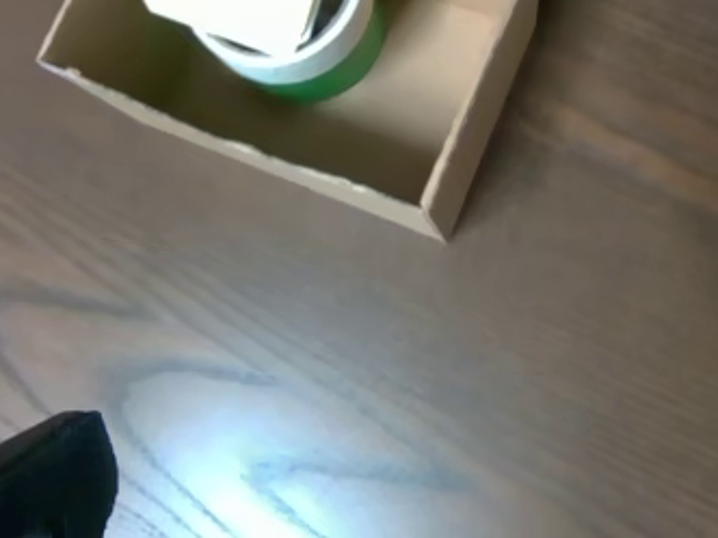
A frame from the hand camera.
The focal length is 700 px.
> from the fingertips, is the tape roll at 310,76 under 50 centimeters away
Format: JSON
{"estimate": true}
